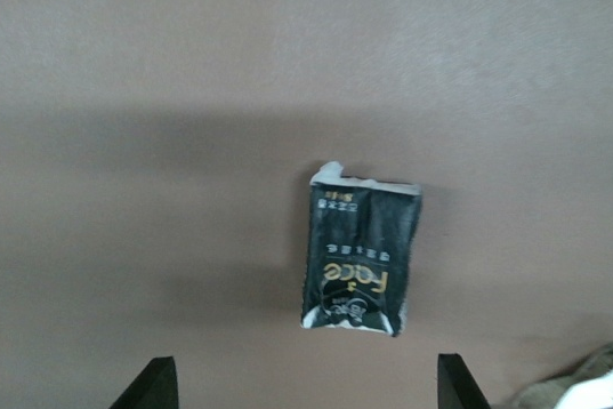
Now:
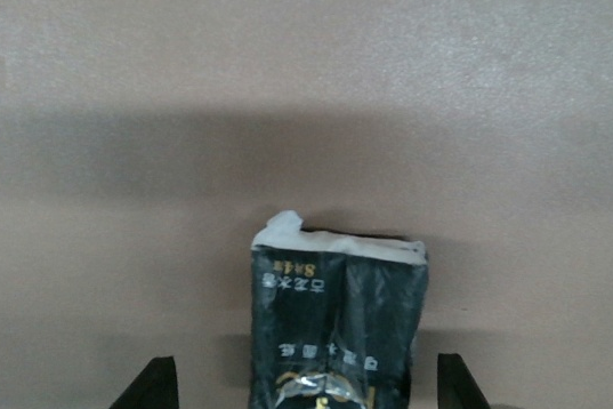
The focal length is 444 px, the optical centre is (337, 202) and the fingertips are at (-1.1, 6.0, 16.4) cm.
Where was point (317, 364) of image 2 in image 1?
[350, 259]
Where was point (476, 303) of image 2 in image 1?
[454, 230]
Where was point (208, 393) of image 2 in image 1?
[265, 293]
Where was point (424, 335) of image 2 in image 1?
[418, 250]
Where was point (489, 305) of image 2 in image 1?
[462, 231]
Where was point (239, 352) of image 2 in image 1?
[289, 269]
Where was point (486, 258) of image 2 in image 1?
[461, 200]
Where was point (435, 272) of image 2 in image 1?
[427, 207]
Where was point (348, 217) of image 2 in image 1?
[370, 169]
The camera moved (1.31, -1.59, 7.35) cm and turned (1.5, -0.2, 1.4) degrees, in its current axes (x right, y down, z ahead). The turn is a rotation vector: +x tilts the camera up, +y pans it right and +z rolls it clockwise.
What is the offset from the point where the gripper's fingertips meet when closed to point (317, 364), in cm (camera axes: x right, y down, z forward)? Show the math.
Match in image 1: (350, 259)
Lens distortion: small
Corrected for the turn = (350, 259) rotated by (-1.5, 0.2, -1.4) degrees = (353, 271)
Disparity in y = 271 - 364 = -93 px
Pixels from centre = 271 - 202 = 69 px
Depth = (focal length * move down - pixels from centre * move ahead) / disparity = (444 * (-1.59) - 69 * 7.35) / (-93) = (-705.96 - 507.15) / (-93) = -1213.11 / (-93) = 13.0 cm
Right of the camera = (x - centre x) * depth / focal length = (317 - 337) * 13.0 / 444 = -0.6 cm
Down from the camera = (y - centre y) * depth / focal length = (364 - 202) * 13.0 / 444 = 4.7 cm
From the fingertips = (right, down, depth) - fingertips = (-0.6, 4.7, 13.0) - (-1.1, 6.0, 16.4) = (0.5, -1.3, -3.4) cm
If I closed now, would that point be between the fingertips? maybe
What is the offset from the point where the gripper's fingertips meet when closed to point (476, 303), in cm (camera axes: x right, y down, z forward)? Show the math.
Match in image 1: (454, 230)
Lens distortion: small
Corrected for the turn = (454, 230) rotated by (-1.5, 0.2, -1.4) degrees = (457, 239)
Disparity in y = 239 - 303 = -64 px
Pixels from centre = 239 - 202 = 37 px
Depth = (focal length * move down - pixels from centre * move ahead) / disparity = (444 * (-1.59) - 37 * 7.35) / (-64) = (-705.96 - 271.95) / (-64) = -977.91 / (-64) = 15.3 cm
Right of the camera = (x - centre x) * depth / focal length = (476 - 337) * 15.3 / 444 = 4.8 cm
Down from the camera = (y - centre y) * depth / focal length = (303 - 202) * 15.3 / 444 = 3.5 cm
From the fingertips = (right, down, depth) - fingertips = (4.8, 3.5, 15.3) - (-1.1, 6.0, 16.4) = (5.9, -2.5, -1.1) cm
If I closed now, would that point be between the fingertips? no
